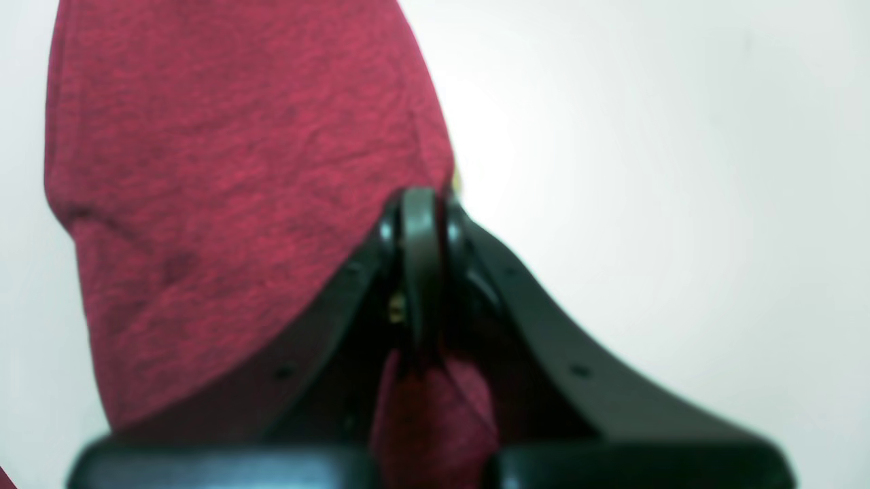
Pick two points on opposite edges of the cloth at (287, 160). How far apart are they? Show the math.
True size ≈ 13.1 cm
Edge pixels: (60, 222), (442, 119)
Size in pixels = √((442 − 60)² + (222 − 119)²) = 396 px
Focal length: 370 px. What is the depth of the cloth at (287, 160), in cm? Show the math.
Depth = focal length × true size / size in pixels = 370 × 13.1 / 396 = 12.2 cm
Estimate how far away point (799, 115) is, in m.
0.116
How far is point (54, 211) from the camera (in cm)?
12.3
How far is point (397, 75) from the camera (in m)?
0.129
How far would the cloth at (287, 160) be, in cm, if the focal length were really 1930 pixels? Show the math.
Depth = focal length × true size / size in pixels = 1930 × 13.1 / 396 = 63.8 cm
